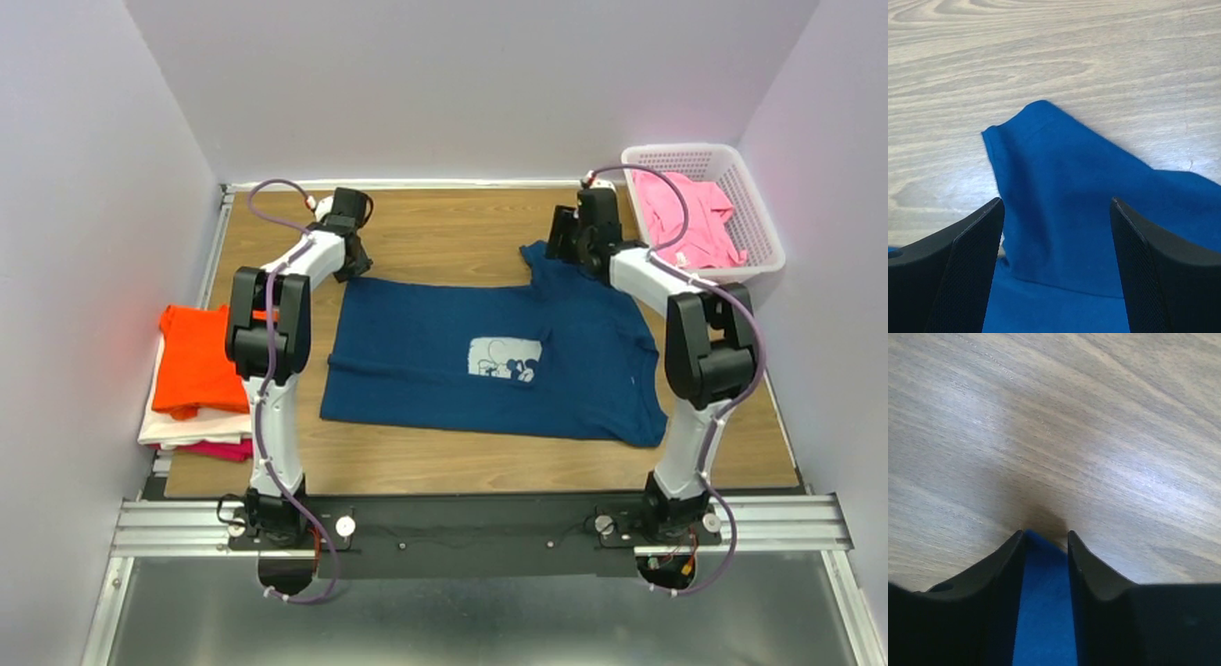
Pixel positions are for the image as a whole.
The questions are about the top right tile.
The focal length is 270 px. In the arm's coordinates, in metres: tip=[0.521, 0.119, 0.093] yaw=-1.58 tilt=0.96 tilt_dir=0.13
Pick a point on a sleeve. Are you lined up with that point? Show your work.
Sleeve: pixel (1050, 160)
Going straight down, the gripper lands at: (1075, 199)
Error right in the image ≈ -0.019 m
Error up in the image ≈ 0.032 m
Image right, in the arm's axes = (cos(yaw), sin(yaw)) = (cos(-1.58), sin(-1.58)) = (-0.009, -1.000)
Image up, in the arm's axes = (-sin(yaw), cos(yaw)) = (1.000, -0.009)
Move = error right * image right + error up * image up = -0.019 * (-0.009, -1.000) + 0.032 * (1.000, -0.009) = (0.032, 0.019) m
New position = tip + move = (0.521, 0.119) + (0.032, 0.019) = (0.553, 0.138) m
Distance to move = sqrt(0.032^2 + 0.019^2) = 0.037 m
Lined up (within 0.02 m)? 0.037 >= 0.02, so no
